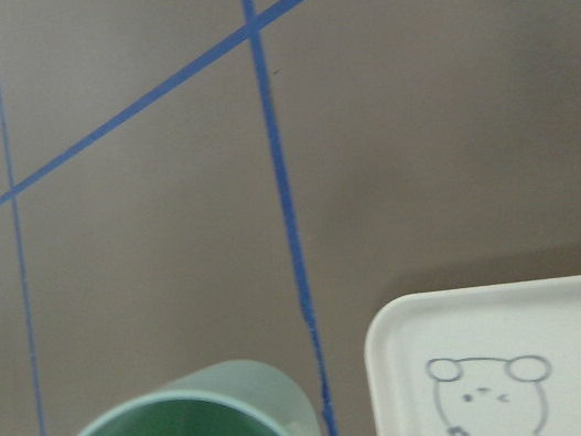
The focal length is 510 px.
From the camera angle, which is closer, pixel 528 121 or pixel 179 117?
pixel 528 121

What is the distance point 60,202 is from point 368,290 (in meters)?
0.346

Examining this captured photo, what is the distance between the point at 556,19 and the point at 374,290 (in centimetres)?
16.3

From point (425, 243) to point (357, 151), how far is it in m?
0.066

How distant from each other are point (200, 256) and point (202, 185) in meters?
0.053

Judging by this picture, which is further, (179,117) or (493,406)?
(179,117)

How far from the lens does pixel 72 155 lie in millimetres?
483

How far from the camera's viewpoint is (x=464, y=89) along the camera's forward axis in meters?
0.257

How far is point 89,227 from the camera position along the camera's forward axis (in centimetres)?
46.9

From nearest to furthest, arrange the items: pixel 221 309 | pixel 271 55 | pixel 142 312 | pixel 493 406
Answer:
1. pixel 493 406
2. pixel 271 55
3. pixel 221 309
4. pixel 142 312

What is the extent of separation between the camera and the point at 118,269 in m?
0.443

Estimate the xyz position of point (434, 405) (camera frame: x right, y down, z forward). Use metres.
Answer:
(0.076, 0.098, 0.270)

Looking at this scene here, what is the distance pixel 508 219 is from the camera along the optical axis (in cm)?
24.8

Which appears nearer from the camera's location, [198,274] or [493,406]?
[493,406]

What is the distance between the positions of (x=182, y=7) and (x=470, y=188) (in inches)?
10.13

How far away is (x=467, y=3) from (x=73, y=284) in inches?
16.41

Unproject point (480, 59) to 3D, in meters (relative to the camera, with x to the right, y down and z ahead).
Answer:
(0.094, -0.079, 0.252)

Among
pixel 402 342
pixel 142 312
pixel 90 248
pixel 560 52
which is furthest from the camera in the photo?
pixel 90 248

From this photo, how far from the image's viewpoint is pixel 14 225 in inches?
22.06

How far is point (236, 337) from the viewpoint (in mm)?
361

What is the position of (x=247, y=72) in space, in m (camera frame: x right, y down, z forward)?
(-0.029, -0.099, 0.345)

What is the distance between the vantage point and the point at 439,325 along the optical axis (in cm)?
26.6

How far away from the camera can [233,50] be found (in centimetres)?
35.2
